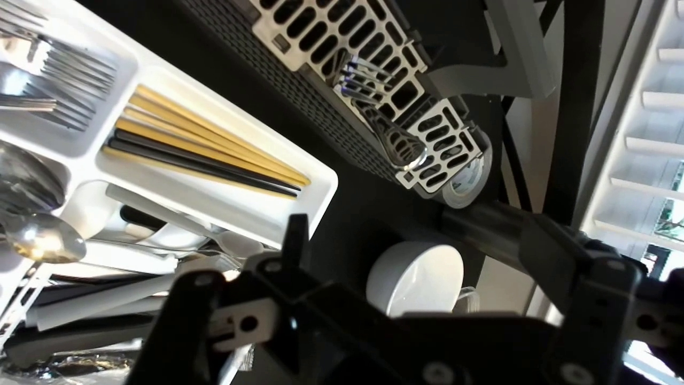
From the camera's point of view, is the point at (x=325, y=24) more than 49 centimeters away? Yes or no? No.
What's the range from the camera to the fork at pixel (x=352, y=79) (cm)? 29.2 centimeters.
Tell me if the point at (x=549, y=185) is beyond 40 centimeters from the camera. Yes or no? Yes.
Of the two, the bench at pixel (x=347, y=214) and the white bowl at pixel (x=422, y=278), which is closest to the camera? The bench.
